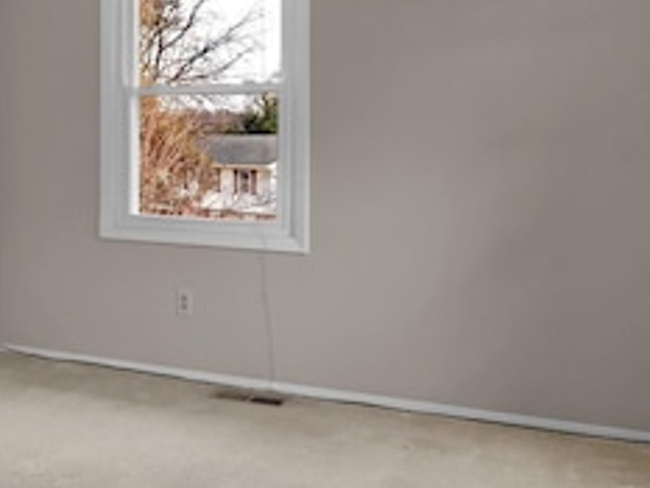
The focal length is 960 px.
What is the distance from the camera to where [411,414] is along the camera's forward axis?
4248mm

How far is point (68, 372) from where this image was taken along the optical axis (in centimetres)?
462

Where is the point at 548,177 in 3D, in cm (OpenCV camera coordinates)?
(85, -28, 405)

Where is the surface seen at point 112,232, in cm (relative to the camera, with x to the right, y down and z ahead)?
(-105, -5, 472)

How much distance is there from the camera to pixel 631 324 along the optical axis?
159 inches

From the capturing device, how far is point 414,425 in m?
4.09

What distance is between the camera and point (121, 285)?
15.5ft

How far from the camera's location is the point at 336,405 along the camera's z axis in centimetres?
433

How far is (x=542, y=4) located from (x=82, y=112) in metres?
2.19

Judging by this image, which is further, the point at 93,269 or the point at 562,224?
the point at 93,269

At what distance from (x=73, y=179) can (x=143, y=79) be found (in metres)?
0.62

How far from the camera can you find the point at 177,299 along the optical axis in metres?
4.66

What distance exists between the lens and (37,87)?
4.76m

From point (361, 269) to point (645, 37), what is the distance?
4.70 feet

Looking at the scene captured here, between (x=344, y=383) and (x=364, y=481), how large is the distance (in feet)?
3.27

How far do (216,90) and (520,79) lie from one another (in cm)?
137

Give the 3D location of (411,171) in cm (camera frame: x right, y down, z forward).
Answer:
(35, -31, 421)

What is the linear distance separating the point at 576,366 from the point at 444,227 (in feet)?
2.35

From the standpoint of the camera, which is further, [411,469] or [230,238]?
[230,238]

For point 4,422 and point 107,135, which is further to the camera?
point 107,135

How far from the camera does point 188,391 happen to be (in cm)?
441
